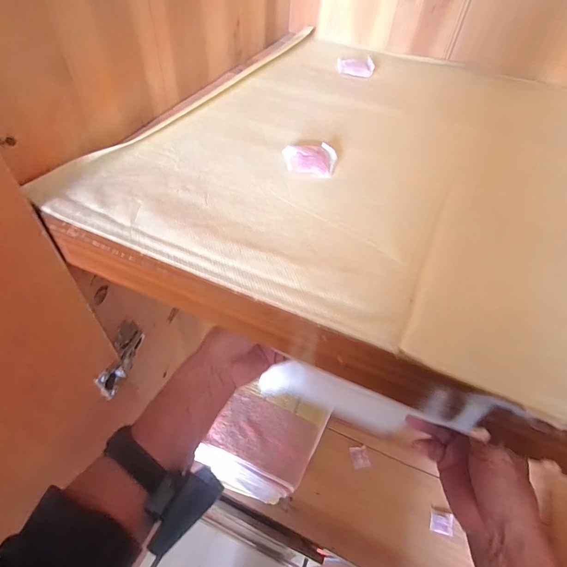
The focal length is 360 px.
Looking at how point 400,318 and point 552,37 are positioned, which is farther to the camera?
point 552,37

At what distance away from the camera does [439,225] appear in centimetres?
25.2

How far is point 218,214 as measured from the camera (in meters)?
0.254

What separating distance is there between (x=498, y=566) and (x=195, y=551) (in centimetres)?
114.1

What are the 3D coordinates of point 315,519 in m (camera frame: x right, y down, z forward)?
(0.065, 0.483, 0.745)

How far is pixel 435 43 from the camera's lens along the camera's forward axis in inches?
17.73

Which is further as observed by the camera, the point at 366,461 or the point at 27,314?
the point at 366,461

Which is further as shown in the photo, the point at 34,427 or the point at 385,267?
the point at 34,427

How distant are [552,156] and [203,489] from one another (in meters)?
0.431

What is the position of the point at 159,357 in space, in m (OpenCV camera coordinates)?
(-0.160, 0.095, 0.470)

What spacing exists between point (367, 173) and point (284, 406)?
1.877 ft

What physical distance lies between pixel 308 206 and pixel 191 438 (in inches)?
9.68

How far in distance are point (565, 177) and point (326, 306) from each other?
256 millimetres

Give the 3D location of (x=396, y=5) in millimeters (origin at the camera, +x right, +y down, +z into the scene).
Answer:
(137, -337, 441)

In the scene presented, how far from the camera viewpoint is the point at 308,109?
1.228 feet

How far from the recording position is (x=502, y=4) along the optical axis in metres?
0.404

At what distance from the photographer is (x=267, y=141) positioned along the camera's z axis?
31.9 cm

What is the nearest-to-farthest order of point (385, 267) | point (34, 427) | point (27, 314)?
point (385, 267), point (27, 314), point (34, 427)

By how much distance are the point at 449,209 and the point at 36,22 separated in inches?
11.32

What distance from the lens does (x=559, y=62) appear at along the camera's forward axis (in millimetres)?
416

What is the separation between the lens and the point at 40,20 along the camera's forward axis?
21.5 cm

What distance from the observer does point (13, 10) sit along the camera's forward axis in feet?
0.651

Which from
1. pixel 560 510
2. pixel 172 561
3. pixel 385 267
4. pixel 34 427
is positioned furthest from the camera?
pixel 172 561
